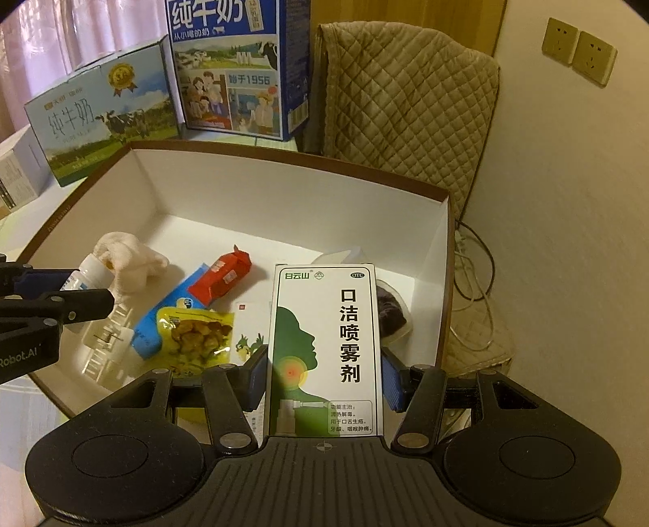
What is the distance between the camera and the green-and-white throat spray carton at x=324, y=348? No need to be exact. 131 mm.
If I'm looking through this camera, how far away is the surface at x=294, y=371? No need to be exact. 126 mm.
Please report the distance between the lens and the surface at x=326, y=153. No need to be exact. 574 mm.
What's the camera depth reading for the surface at x=134, y=387? No need to be exact. 72 mm.
